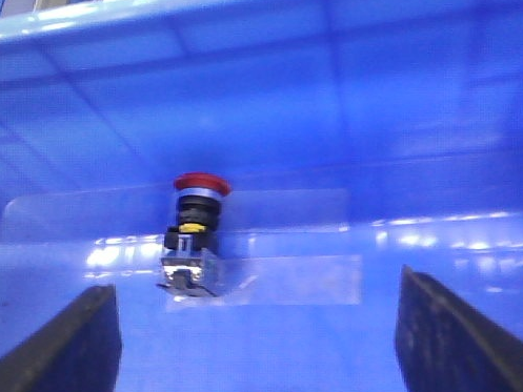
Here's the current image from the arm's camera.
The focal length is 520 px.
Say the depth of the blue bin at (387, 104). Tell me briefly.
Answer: Approximately 287 millimetres.
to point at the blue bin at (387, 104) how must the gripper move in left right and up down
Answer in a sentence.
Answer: It needs 73 millimetres to the right and 7 millimetres up.
